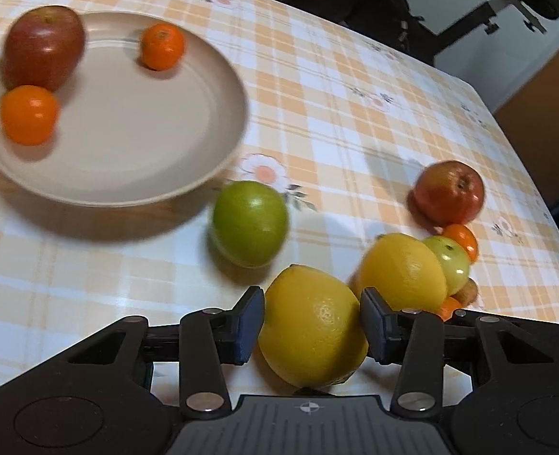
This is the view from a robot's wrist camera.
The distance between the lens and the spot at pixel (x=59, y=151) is 7.6 in.
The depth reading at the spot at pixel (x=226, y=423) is 2.2 in.
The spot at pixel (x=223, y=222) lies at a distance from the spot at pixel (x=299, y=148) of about 5.2 in.
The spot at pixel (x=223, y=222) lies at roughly 7.3 in from the camera.
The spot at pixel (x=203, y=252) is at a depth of 8.2 in.
